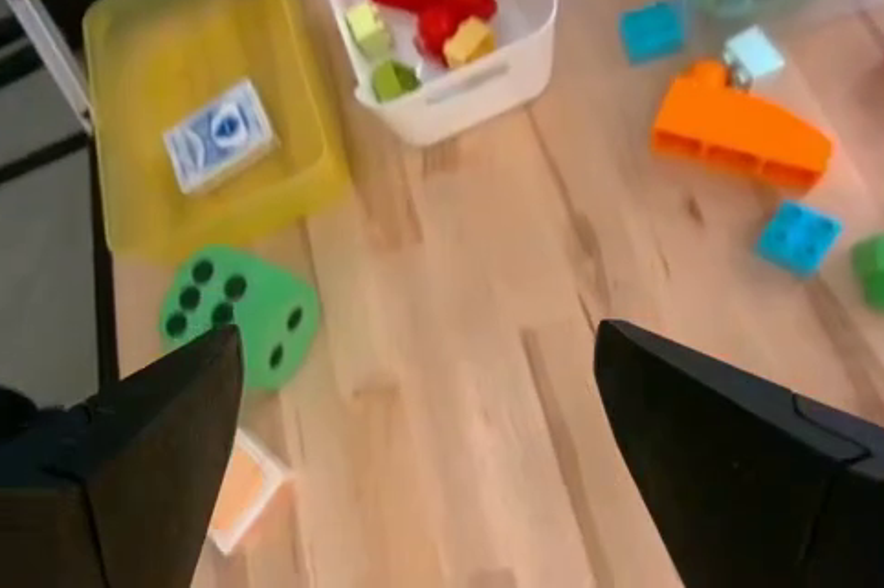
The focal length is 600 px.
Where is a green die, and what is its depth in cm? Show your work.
Location: (230, 288)
Edge pixels: (173, 284), (309, 349)
Span in the image = sqrt((309 - 173)**2 + (349 - 284)**2) = 151 px
Actual span ~ 10.3 cm
Depth = focal length * actual span / span in the image = 600 * 10.3 / 151 = 40.9 cm
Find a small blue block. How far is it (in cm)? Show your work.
Location: (802, 233)
Edge pixels: (783, 268), (813, 209)
Span in the image = sqrt((813 - 783)**2 + (268 - 209)**2) = 66 px
Actual span ~ 3.7 cm
Depth = focal length * actual span / span in the image = 600 * 3.7 / 66 = 33.6 cm
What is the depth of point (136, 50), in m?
0.566
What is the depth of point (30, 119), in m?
1.913
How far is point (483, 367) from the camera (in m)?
0.393
